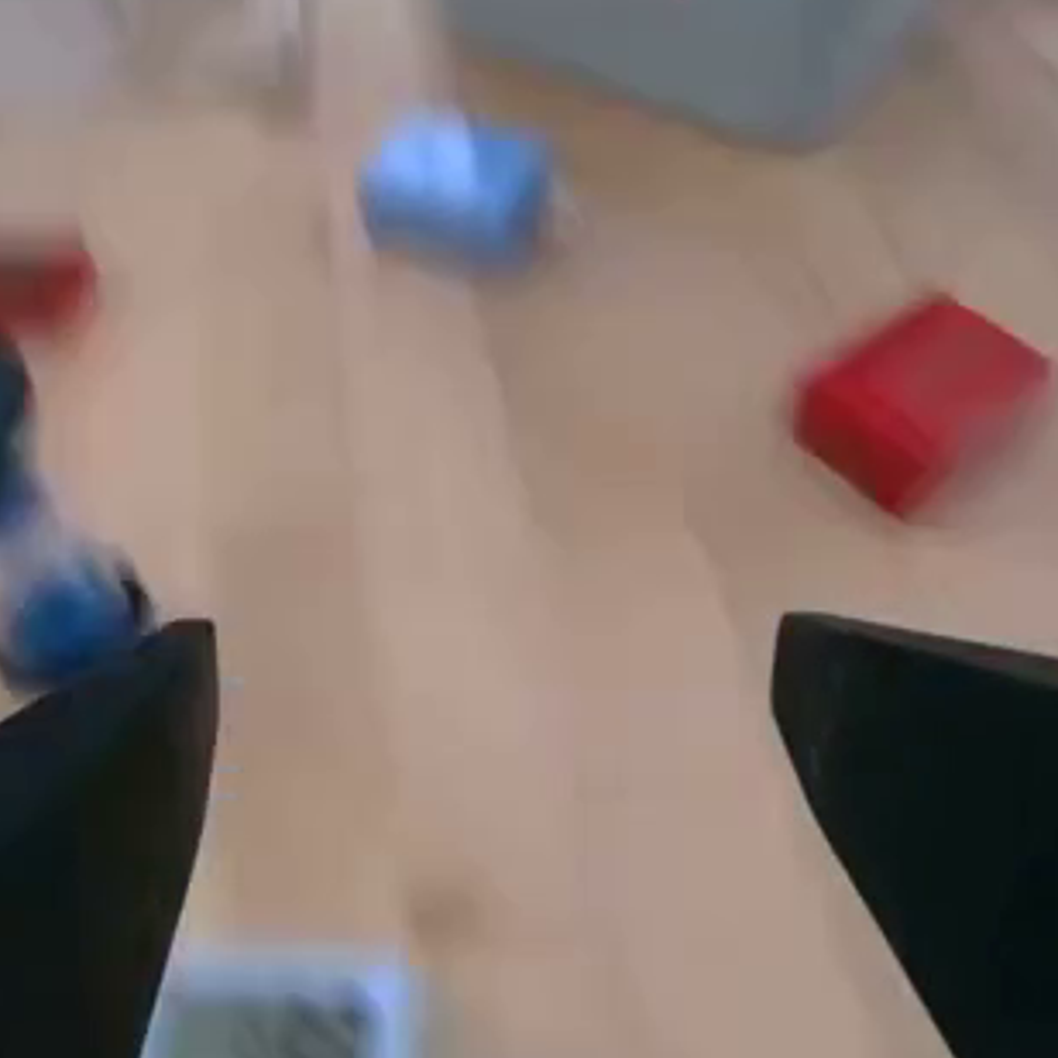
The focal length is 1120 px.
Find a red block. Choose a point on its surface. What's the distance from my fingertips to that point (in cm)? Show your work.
Where the fingertips would meet: pixel (512, 674), depth ≈ 10.9 cm
Red block: pixel (915, 400), depth ≈ 30.8 cm
Ahead = object depth - fingertip depth = 30.8 - 10.9 = 19.9 cm
Right of the fingertips ≈ 13.1 cm
Down from the fingertips ≈ -4.2 cm
Straight-line distance = √(ahead² + right² + down²) = √(19.9² + 13.1² + (-4.2)²) = 24.2 cm
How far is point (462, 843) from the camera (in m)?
0.273
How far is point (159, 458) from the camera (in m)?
0.360
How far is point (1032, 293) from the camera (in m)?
0.363
